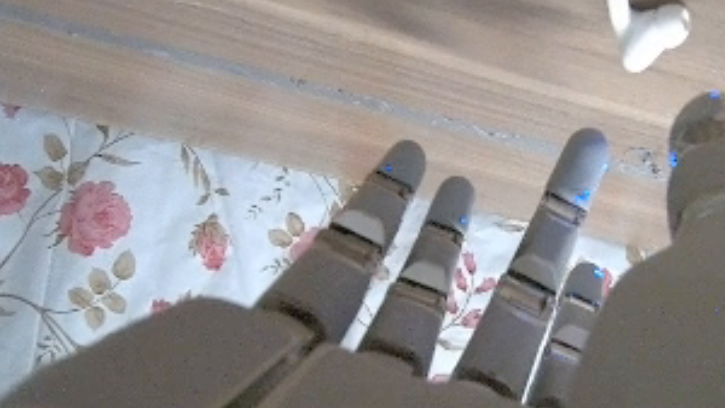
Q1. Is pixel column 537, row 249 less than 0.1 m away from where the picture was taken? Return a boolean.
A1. false

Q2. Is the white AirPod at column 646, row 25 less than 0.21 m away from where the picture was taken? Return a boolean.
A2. true

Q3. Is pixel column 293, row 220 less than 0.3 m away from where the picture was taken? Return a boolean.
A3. false

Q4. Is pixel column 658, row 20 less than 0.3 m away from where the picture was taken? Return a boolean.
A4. true

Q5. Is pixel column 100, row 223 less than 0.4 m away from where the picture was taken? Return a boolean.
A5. false

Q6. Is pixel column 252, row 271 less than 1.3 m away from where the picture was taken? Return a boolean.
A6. true

